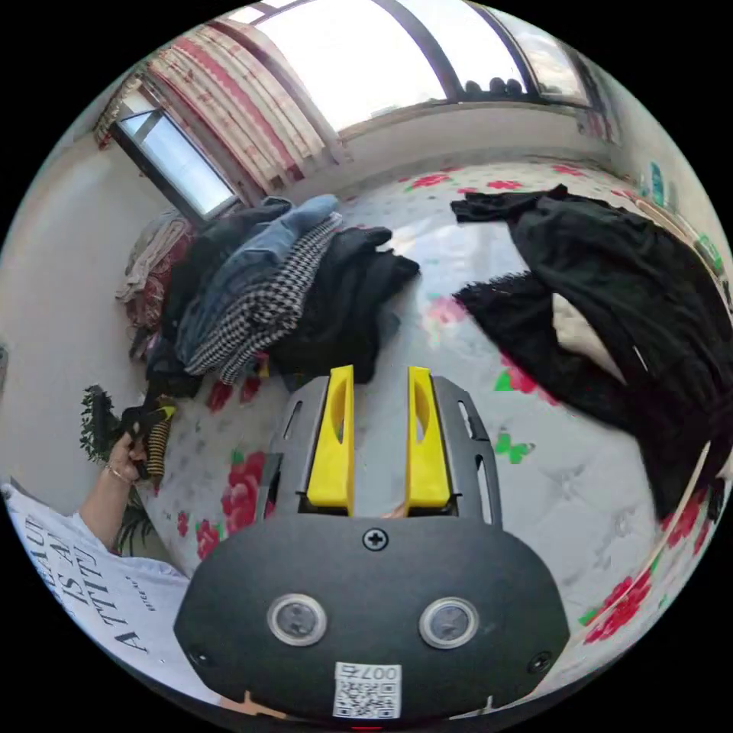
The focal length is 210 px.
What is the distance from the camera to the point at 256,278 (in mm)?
197

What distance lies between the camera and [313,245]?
0.786 feet

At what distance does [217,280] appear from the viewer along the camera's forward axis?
210 millimetres

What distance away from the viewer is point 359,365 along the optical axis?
29.0 centimetres

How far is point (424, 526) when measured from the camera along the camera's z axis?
0.046 m

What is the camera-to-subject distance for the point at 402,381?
322mm

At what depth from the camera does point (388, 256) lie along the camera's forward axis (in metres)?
0.295

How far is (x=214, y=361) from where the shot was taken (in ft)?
1.000

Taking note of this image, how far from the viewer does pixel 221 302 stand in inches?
8.80
